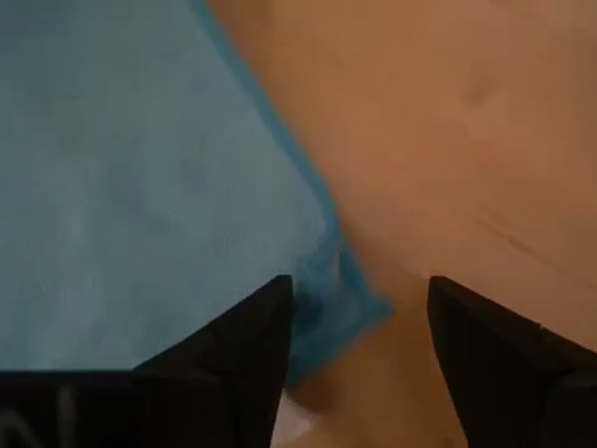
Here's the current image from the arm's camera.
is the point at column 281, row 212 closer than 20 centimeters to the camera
yes
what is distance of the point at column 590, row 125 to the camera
~11.6 centimeters
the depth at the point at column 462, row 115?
~12.6 centimeters
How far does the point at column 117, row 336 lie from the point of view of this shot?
~12.9 centimeters
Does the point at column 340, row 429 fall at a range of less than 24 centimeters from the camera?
yes
